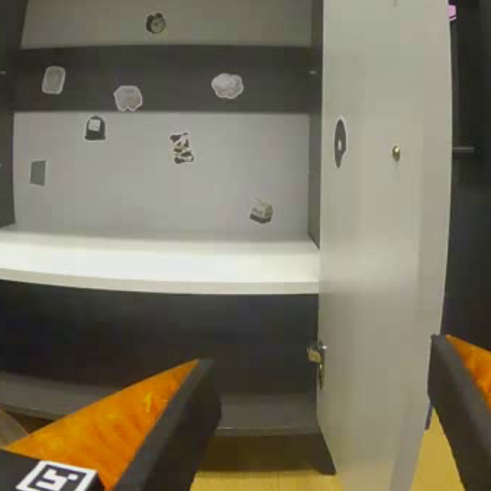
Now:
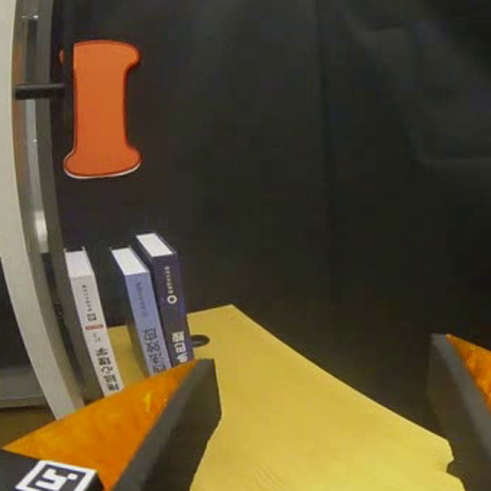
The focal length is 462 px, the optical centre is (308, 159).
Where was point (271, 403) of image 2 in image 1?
out of view
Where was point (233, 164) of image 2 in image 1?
[485, 202]
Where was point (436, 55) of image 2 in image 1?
out of view
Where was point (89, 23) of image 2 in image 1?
hidden
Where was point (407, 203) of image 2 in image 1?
out of view
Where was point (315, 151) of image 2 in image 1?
out of view
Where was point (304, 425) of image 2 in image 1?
out of view
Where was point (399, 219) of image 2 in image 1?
out of view
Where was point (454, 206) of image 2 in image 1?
out of view
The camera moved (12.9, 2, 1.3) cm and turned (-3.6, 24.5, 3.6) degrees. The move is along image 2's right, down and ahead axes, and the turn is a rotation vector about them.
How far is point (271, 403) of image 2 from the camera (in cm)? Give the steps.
Match in image 1: out of view, so can't triangulate
Depth by eye ≈ 65.3 cm
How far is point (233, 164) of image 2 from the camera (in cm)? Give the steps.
Match in image 1: (485, 202)
Lens distortion: too large to triangulate
Depth by eye ≈ 105.1 cm
